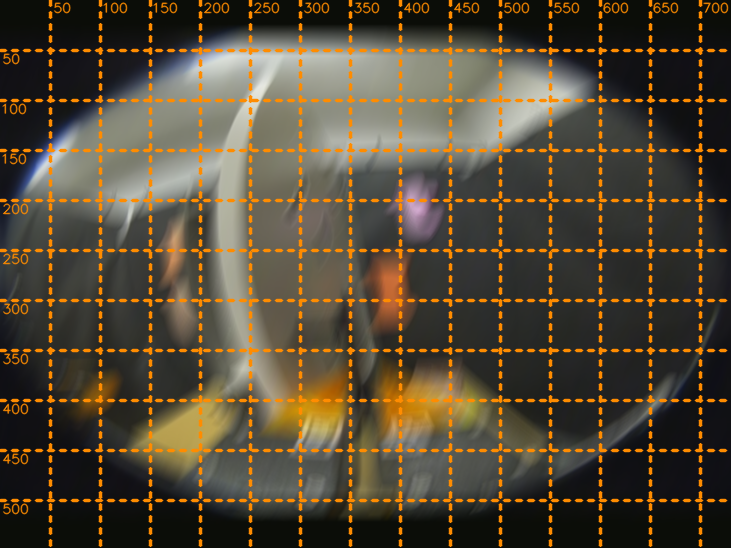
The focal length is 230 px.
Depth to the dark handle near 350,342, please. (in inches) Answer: 4.7 inches
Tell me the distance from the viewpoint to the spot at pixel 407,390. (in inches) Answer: 4.3 inches
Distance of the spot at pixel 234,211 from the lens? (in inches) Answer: 3.5 inches
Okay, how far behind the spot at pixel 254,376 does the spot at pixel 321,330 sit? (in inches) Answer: 1.3 inches
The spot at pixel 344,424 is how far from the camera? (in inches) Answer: 2.9 inches
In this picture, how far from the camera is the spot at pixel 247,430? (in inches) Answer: 2.2 inches
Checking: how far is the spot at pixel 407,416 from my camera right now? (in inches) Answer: 3.1 inches
